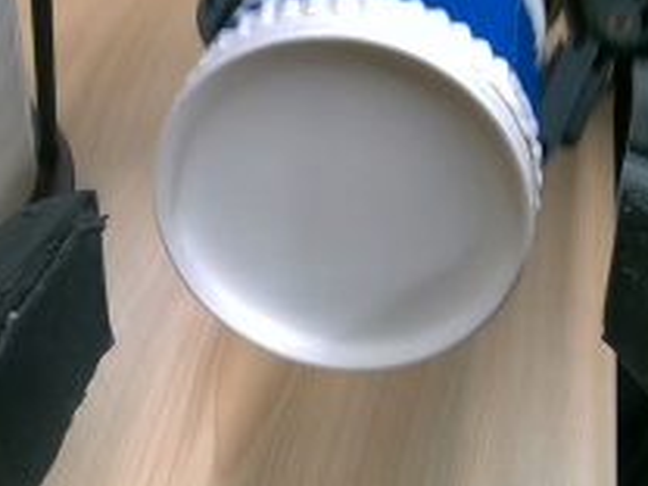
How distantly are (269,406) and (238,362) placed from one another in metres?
0.018

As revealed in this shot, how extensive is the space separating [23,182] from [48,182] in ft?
0.056

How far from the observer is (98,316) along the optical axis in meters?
0.093

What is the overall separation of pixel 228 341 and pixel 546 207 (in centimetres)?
16.5

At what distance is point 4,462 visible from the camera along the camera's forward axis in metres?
0.069

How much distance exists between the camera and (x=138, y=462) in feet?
0.676

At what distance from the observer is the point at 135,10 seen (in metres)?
0.327

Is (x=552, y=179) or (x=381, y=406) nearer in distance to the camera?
(x=381, y=406)

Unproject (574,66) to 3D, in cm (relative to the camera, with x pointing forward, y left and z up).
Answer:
(15.7, -5.8, 4.1)

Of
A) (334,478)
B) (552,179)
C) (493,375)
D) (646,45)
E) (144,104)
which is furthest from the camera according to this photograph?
(552,179)

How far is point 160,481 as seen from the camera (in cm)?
20.5

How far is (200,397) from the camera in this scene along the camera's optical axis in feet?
0.730

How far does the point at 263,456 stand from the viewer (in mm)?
216

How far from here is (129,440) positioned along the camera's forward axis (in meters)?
0.209

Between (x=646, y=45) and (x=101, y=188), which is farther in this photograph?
(x=101, y=188)

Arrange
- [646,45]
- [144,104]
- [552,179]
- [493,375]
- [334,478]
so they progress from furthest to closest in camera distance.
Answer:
[552,179], [144,104], [493,375], [334,478], [646,45]

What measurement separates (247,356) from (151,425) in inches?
1.56

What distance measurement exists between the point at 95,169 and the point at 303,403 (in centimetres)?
12.3

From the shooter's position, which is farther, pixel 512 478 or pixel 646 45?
pixel 512 478

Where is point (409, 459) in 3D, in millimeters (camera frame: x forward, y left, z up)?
(228, -27, -70)

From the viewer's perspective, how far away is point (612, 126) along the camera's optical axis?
366 millimetres

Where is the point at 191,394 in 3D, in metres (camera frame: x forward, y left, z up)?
(0.222, 0.044, -0.049)
